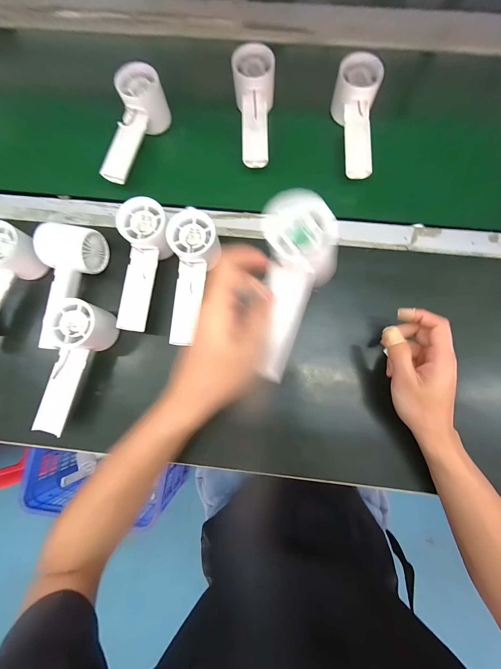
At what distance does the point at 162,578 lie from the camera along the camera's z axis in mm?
677

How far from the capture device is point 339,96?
359 millimetres

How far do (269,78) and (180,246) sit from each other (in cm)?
27.8

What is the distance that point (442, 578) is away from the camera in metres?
0.392

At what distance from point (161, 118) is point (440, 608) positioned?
2.779 ft

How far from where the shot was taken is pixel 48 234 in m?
0.315

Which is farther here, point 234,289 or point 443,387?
point 443,387

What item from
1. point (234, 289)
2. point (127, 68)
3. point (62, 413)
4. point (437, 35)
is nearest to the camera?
point (234, 289)

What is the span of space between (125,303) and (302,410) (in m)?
0.341

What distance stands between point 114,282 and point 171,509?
2.419 feet

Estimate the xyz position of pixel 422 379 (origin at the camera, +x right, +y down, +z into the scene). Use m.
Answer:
(0.174, 0.045, 0.250)

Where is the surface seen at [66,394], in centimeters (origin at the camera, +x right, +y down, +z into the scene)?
(-21.3, 6.9, 30.7)

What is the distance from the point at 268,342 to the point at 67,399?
0.255m

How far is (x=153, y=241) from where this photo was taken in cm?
32.2

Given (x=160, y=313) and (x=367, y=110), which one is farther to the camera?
(x=367, y=110)

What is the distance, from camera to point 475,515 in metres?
0.249

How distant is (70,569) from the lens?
0.242 metres

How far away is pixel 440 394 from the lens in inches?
9.64

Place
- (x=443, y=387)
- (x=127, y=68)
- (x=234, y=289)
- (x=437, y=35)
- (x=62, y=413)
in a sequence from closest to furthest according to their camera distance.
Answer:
(x=234, y=289) → (x=443, y=387) → (x=62, y=413) → (x=127, y=68) → (x=437, y=35)

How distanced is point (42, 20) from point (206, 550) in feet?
3.100

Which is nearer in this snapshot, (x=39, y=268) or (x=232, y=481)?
(x=39, y=268)

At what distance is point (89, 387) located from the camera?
1.154 feet

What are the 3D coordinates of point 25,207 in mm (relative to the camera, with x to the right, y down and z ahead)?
(-332, -189, 394)
